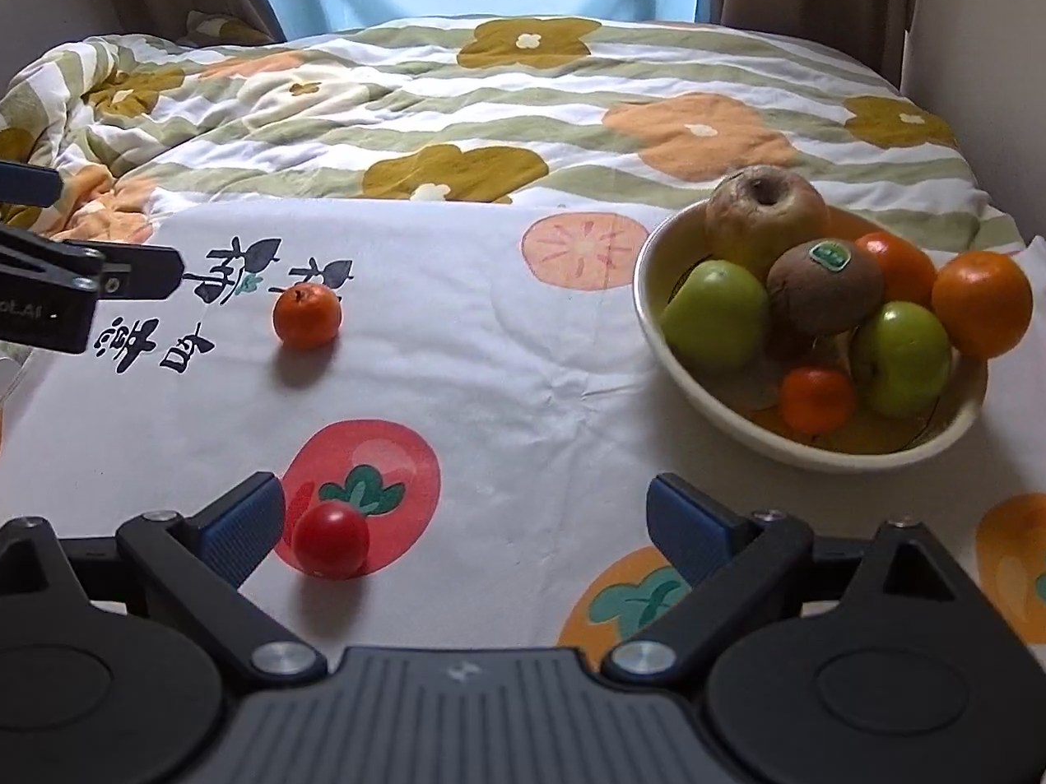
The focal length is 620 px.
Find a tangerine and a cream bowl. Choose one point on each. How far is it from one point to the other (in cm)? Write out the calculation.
Tangerine: pixel (306, 315), depth ≈ 32.3 cm
Cream bowl: pixel (825, 459), depth ≈ 20.9 cm
Offset across the image ≈ 23.5 cm
Depth offset = 32.3 − 20.9 = 11.4 cm
Straight-line distance = √(offset across the image² + depth offset²) = √(23.5² + 11.4²) = 26.1 cm
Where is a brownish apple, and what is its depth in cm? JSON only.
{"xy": [763, 216], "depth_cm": 28.1}
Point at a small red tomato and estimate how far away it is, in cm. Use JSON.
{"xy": [331, 541], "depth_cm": 23.1}
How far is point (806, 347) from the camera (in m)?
0.254
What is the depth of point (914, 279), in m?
0.251
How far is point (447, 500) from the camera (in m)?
0.261
